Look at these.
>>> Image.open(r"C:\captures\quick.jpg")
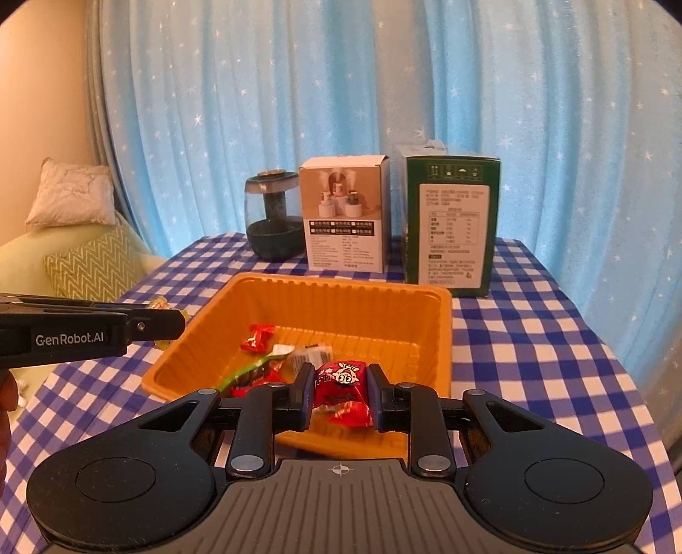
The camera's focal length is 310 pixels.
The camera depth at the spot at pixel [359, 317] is 14.8 in.
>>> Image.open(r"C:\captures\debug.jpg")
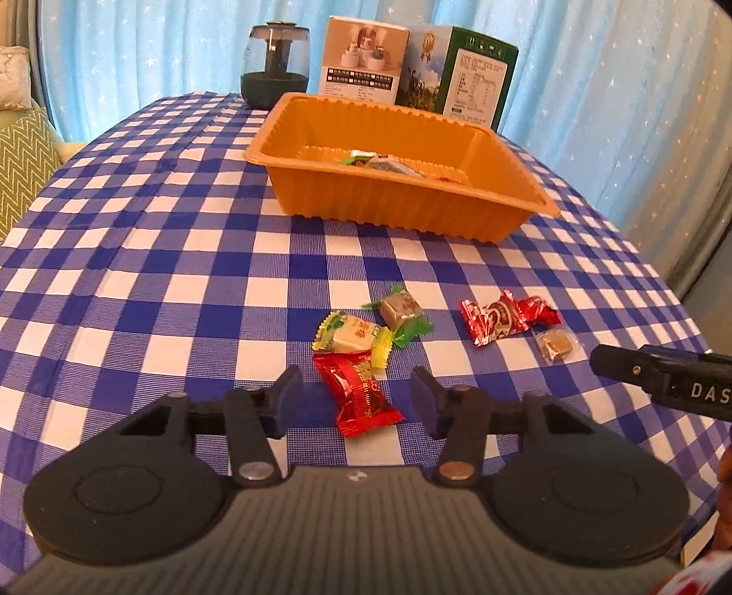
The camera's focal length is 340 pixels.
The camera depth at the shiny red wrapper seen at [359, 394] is 6.3 in.
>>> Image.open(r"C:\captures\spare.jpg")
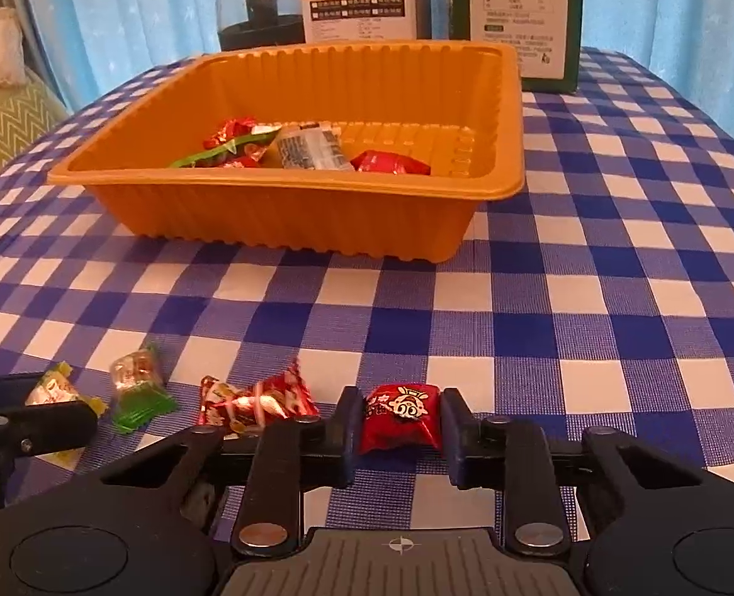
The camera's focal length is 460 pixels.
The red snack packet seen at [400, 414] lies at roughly 5.3 in from the camera.
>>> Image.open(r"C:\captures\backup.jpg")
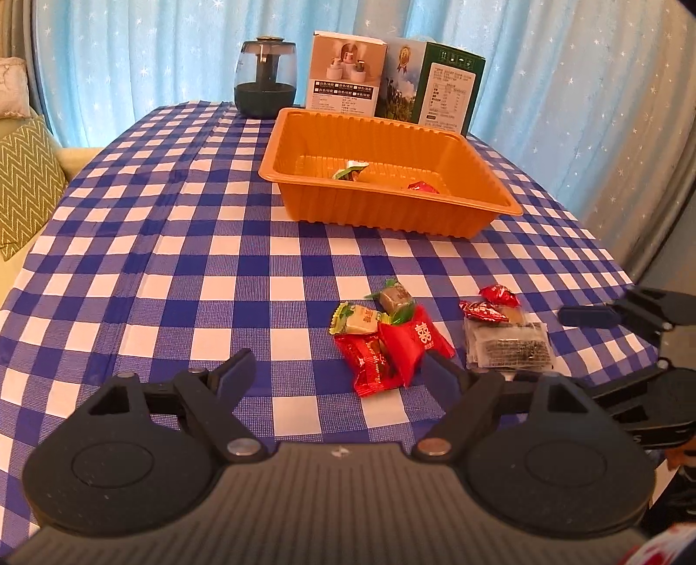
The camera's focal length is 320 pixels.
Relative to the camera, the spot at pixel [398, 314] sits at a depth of 9.7 in.
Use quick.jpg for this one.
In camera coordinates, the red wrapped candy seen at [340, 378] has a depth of 5.3 in.
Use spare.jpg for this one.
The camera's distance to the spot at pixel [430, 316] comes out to 8.4 in.
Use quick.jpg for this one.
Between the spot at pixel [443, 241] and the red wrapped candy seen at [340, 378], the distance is 12.9 in.
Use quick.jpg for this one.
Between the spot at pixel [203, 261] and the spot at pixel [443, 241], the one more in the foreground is the spot at pixel [443, 241].
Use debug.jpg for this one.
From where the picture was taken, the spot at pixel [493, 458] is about 6.1 in away.
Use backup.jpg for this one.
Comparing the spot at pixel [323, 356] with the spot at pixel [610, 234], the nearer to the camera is the spot at pixel [323, 356].
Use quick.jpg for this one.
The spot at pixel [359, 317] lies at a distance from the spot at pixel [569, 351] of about 10.7 in.
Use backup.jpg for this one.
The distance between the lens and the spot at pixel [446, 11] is 23.2 in.
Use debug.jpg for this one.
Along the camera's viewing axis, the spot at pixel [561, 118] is 27.9 in out.
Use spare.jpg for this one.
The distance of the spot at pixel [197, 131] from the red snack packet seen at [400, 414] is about 12.4 in.
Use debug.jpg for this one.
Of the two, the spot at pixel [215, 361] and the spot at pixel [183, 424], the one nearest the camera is the spot at pixel [183, 424].
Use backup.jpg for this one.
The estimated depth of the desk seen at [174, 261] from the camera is 10.4 in.
